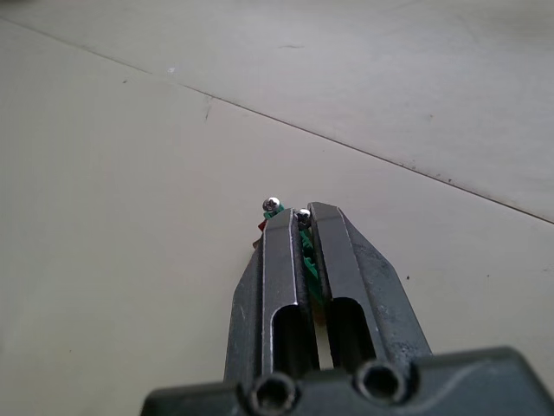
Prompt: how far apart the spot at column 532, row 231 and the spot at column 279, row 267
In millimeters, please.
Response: 97mm

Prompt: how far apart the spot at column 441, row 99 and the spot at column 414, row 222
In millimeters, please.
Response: 67mm

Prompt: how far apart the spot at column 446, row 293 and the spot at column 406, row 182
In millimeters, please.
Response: 48mm

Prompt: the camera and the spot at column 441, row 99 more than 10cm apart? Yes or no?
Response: Yes

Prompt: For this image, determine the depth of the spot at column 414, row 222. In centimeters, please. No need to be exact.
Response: 13cm

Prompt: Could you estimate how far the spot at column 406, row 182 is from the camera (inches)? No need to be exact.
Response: 6in

